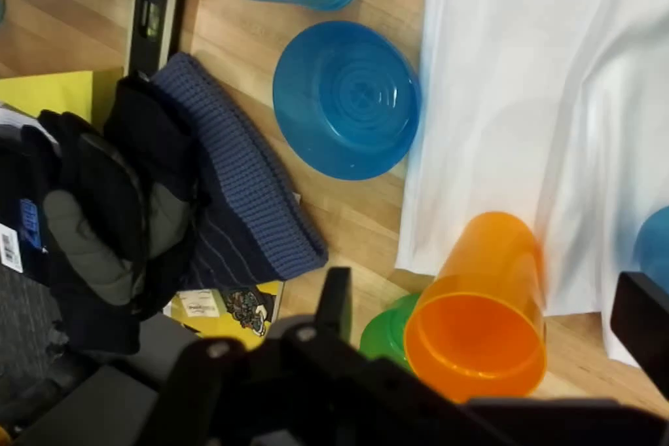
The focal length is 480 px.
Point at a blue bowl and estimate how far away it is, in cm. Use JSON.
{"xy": [346, 92], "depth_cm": 40.0}
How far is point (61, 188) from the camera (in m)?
0.434
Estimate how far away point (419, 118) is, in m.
0.385
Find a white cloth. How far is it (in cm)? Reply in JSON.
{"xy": [594, 123], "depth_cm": 35.1}
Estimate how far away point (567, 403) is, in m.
0.095
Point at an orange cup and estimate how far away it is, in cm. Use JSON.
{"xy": [474, 344], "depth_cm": 34.0}
